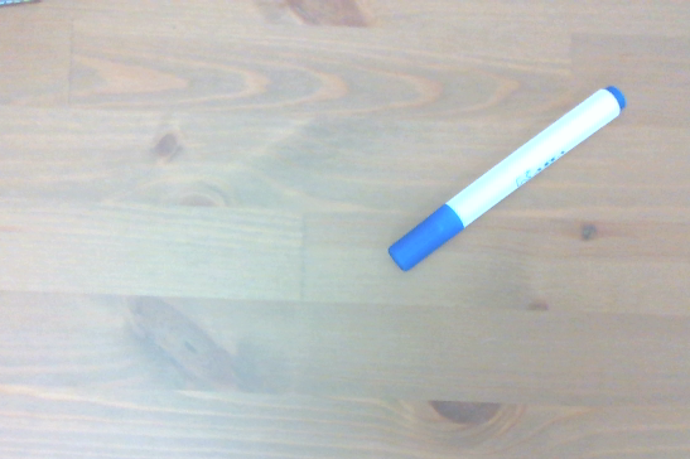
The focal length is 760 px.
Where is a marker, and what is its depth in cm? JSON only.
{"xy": [604, 106], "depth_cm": 37.0}
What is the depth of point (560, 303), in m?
0.378
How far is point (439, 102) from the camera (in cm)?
38.2
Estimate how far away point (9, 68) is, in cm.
38.6
